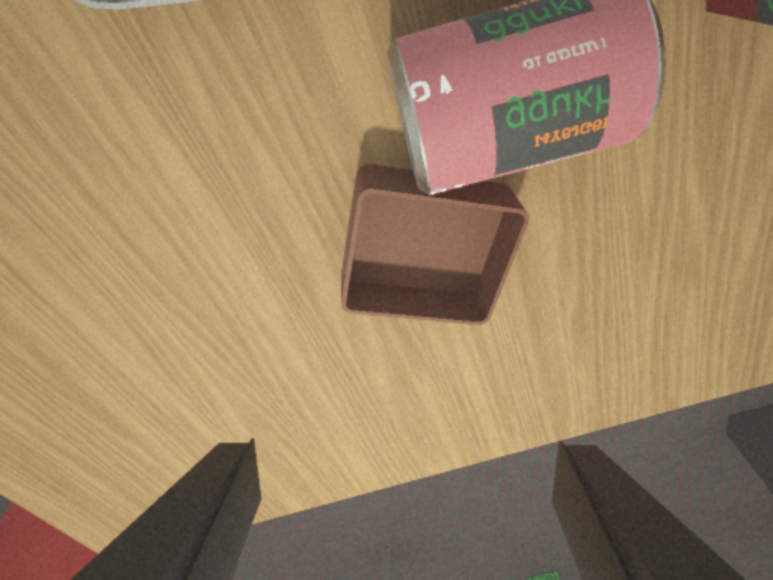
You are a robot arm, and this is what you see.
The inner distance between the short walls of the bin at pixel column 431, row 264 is 3.7 inches.
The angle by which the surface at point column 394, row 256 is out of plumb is 90 deg.
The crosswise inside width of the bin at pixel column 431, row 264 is 3.2 inches.
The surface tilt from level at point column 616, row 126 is 25 deg.
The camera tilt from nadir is 37 deg.
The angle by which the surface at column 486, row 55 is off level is 46 deg.
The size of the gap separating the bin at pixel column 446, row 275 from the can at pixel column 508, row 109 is 0.2 inches.
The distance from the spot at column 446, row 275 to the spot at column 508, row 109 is 6.0 inches.
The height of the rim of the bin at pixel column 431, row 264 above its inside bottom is 1.3 inches.
